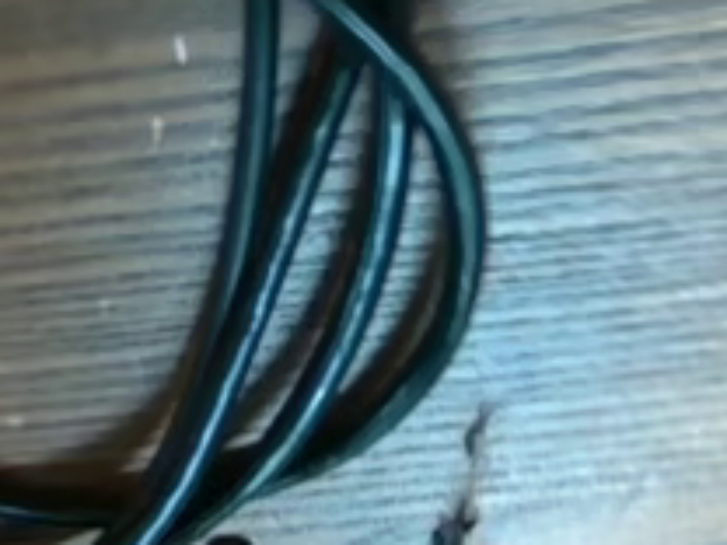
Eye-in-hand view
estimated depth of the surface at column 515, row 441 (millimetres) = 162
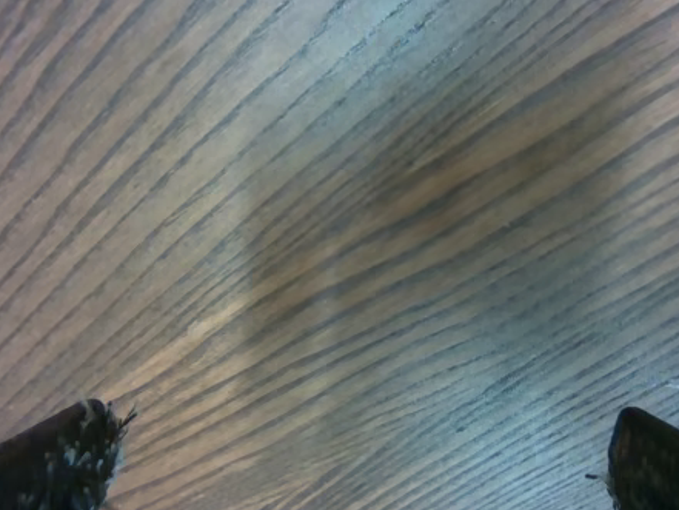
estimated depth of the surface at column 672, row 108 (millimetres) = 129
